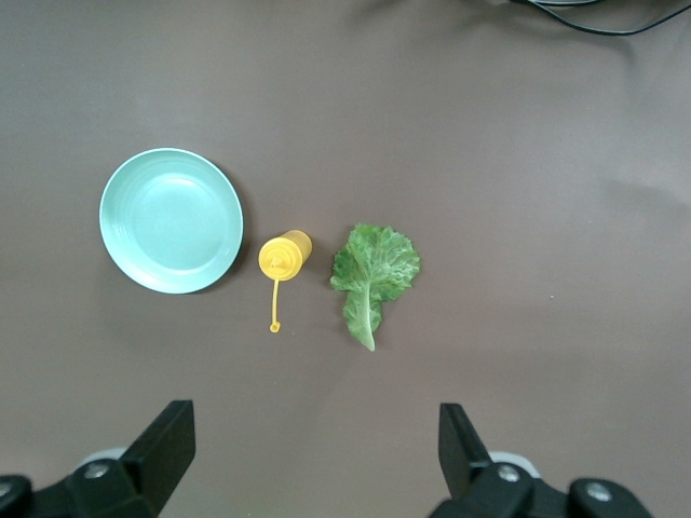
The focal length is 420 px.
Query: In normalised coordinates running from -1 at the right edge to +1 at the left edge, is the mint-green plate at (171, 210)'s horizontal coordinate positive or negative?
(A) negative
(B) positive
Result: B
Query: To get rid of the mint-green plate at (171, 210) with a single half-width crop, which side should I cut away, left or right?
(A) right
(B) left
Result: B
